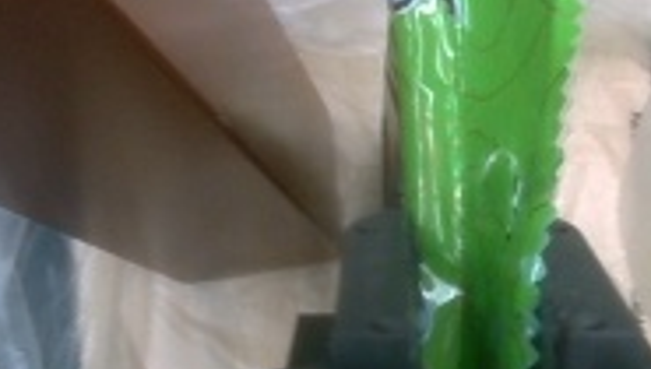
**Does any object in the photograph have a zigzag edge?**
Yes, one does.

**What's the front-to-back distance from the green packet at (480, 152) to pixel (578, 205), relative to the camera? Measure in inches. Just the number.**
5.2

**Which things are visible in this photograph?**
The photograph shows a shiny green packet, two dark gripper fingers, a brown box-like object and a pale, wrinkled surface.

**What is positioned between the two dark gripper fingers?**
A shiny green packet is between the gripper fingers.

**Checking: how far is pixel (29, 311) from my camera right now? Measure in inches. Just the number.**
9.4

